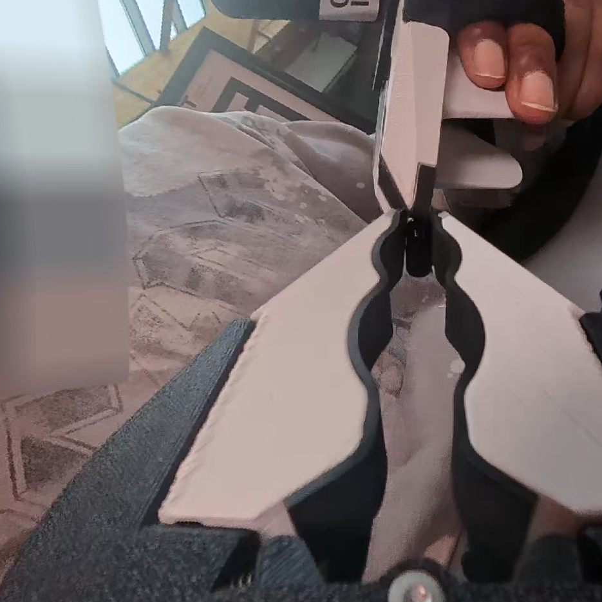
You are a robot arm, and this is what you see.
Depth estimate for the point at <293, 524>, please.
(A) 68 millimetres
(B) 109 millimetres
(C) 174 millimetres
A
Depth estimate for the point at <58, 532>, please.
(A) 72 millimetres
(B) 104 millimetres
A
Depth estimate for the point at <545, 84>, please.
(A) 149 millimetres
(B) 66 millimetres
(C) 43 millimetres
(D) 99 millimetres
A
Depth estimate for the point at <571, 328>, please.
(A) 85 millimetres
(B) 165 millimetres
A
Depth estimate for the point at <503, 228>, please.
(A) 781 millimetres
(B) 1711 millimetres
(C) 357 millimetres
C
Depth estimate for the point at <249, 327>, please.
(A) 24 millimetres
(B) 98 millimetres
(C) 48 millimetres
(D) 199 millimetres
B
What distance separates the point at <315, 162> from the camera?
(A) 267 millimetres
(B) 424 millimetres
B
how far is it the point at <545, 84> to the point at <249, 327>
(A) 124 millimetres
(B) 271 millimetres
(C) 57 millimetres
A
